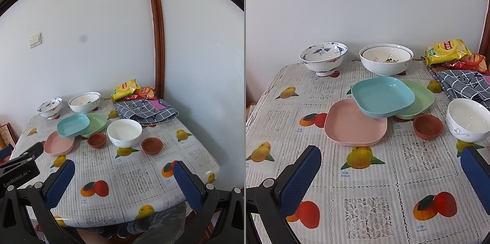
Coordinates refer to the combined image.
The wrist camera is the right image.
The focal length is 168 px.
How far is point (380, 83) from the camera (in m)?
0.466
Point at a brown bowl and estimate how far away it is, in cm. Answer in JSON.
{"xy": [427, 126], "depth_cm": 39.4}
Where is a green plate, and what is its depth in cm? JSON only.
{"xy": [419, 100], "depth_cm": 48.0}
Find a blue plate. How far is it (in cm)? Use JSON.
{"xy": [382, 95], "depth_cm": 44.1}
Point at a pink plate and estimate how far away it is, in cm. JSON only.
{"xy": [350, 127], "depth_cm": 38.6}
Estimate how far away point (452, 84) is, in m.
0.486
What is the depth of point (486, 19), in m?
0.684
